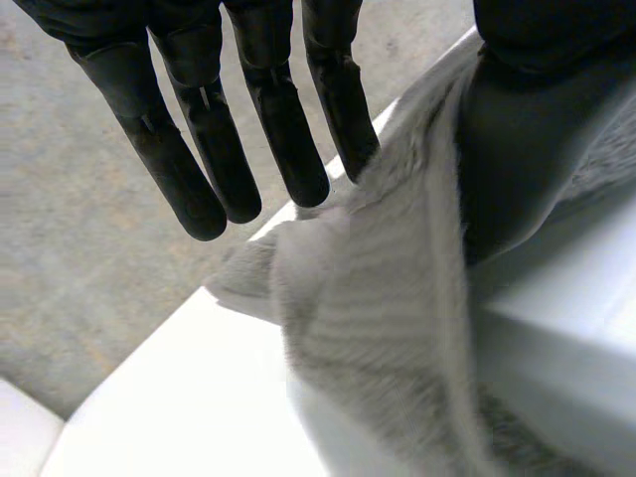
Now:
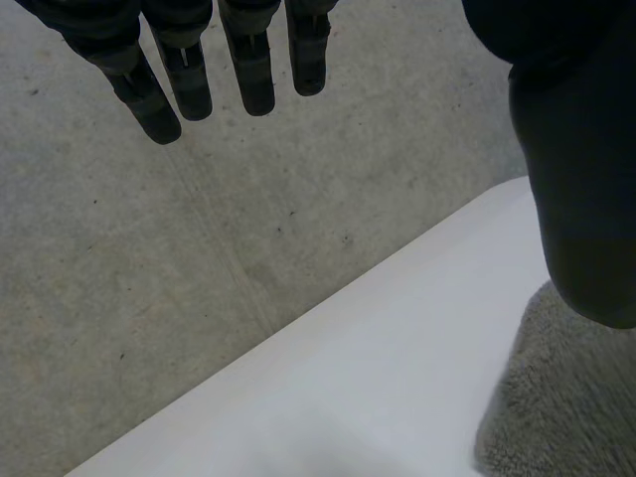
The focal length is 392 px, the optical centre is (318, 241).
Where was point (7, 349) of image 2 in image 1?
[99, 202]
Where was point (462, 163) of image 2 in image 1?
out of view
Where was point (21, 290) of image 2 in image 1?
[91, 147]
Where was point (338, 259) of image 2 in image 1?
[386, 69]
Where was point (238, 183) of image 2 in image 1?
out of view
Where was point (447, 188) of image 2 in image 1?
out of view
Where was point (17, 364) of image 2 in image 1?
[112, 214]
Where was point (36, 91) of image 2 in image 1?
out of view
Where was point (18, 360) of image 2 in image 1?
[112, 211]
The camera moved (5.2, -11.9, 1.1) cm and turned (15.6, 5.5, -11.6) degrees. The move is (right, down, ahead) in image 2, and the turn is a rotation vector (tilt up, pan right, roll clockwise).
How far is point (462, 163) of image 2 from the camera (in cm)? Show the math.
Match in image 1: out of view, so can't triangulate
Estimated depth ≈ 89.8 cm
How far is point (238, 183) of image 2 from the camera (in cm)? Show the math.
Match in image 1: out of view, so can't triangulate
Estimated depth ≈ 66.2 cm
